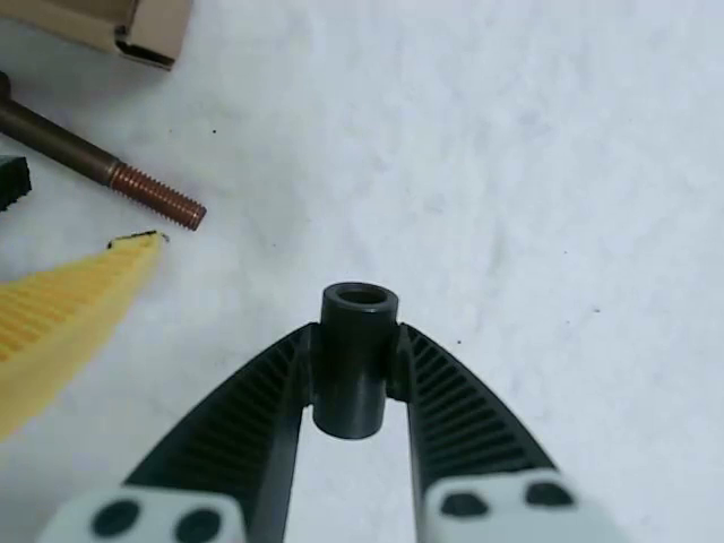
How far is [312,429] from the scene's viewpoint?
186 mm

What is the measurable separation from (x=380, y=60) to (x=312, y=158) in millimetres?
35

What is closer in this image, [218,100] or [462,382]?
[462,382]

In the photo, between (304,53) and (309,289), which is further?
(309,289)

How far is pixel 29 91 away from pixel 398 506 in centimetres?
18.7

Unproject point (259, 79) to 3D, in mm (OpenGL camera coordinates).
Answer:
(-34, 57, -151)

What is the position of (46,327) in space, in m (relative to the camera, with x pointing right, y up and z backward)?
(-0.067, -0.011, -0.105)

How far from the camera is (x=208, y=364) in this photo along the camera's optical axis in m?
0.18

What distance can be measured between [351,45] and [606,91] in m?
0.08

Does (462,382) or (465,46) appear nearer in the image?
(462,382)

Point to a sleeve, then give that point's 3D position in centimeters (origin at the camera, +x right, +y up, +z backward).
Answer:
[359,367], at (-0.4, -2.3, -12.5)

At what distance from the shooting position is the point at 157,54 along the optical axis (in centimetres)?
13.0

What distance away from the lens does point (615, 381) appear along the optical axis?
0.18 metres

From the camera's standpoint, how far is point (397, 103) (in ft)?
0.51

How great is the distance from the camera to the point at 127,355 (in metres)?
0.17

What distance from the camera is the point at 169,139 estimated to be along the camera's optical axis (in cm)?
15.5

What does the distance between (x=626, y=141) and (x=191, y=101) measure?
0.13 m

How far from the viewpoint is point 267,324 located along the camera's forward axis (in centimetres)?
17.3
